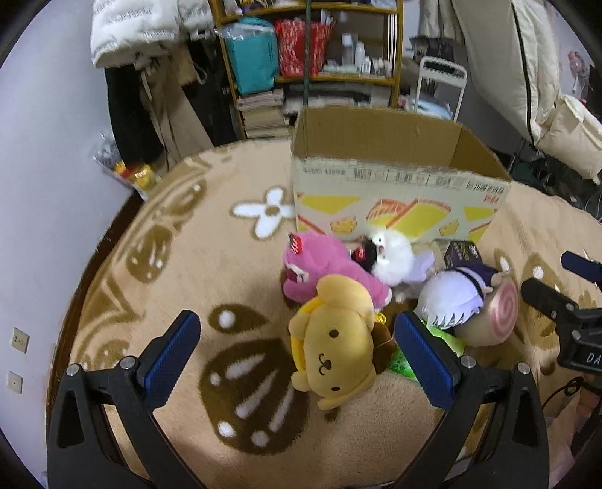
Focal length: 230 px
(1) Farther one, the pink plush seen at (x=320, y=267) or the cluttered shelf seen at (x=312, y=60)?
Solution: The cluttered shelf
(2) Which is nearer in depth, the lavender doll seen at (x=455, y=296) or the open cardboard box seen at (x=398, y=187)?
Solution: The lavender doll
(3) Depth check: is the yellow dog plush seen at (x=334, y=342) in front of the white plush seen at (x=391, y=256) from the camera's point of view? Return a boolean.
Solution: True
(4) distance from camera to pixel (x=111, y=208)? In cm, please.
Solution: 87.2 cm
